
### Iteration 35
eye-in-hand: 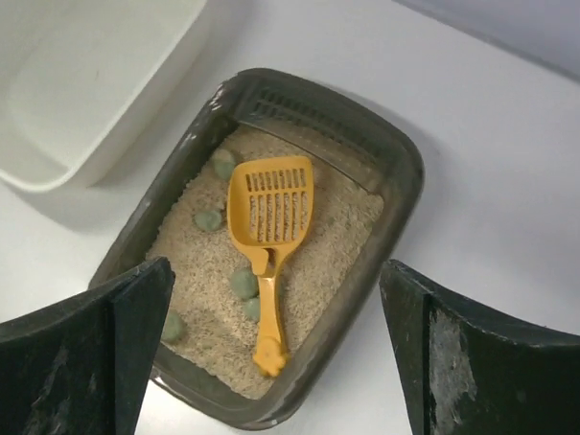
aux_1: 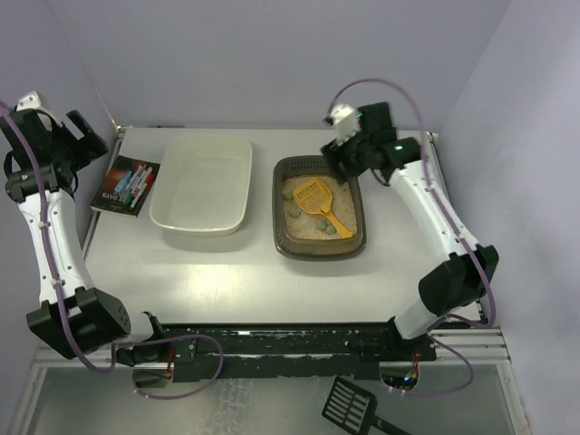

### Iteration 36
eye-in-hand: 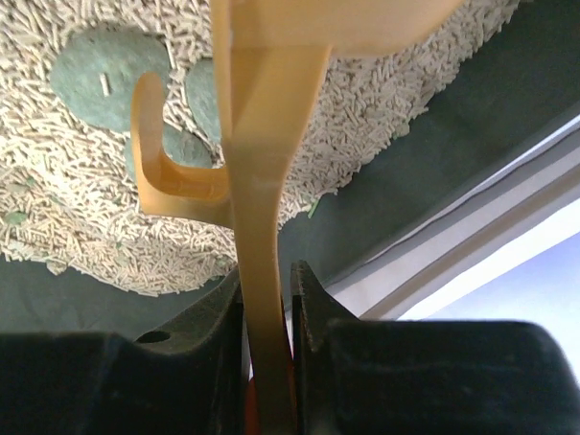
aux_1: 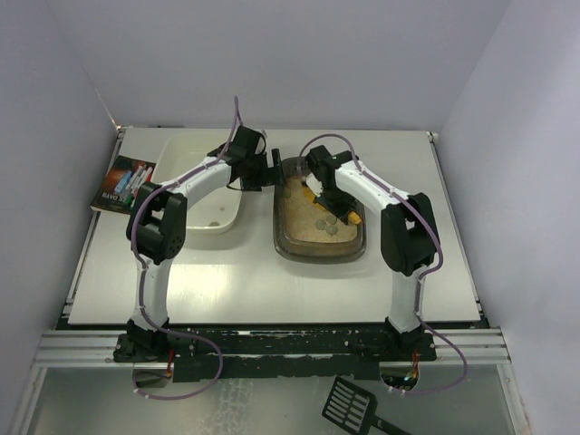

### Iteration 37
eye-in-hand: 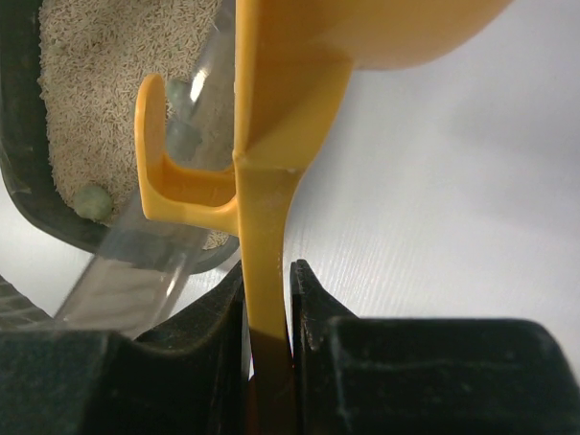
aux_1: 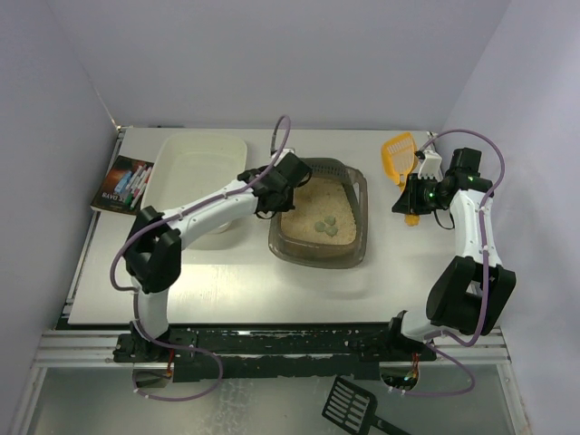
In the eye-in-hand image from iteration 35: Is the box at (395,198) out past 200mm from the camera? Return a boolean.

True

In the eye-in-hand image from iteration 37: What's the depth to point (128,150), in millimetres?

336mm

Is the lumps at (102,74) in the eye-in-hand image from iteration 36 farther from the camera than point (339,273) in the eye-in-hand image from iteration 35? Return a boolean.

False

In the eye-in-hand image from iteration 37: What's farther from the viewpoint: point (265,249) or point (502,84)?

Point (502,84)

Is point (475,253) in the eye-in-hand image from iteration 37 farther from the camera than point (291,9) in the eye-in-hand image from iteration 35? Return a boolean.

False

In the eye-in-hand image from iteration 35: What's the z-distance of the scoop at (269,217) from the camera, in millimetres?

448mm

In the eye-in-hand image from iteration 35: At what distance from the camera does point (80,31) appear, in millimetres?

558mm

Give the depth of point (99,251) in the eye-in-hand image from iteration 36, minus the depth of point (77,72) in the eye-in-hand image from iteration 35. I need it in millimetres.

-362mm

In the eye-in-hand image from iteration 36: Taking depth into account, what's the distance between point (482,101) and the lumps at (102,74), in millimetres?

136mm

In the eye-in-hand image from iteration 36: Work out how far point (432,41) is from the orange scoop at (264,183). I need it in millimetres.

100mm

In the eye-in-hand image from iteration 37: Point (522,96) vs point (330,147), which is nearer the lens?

Point (522,96)

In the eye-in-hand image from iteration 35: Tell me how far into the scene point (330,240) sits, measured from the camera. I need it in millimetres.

430mm

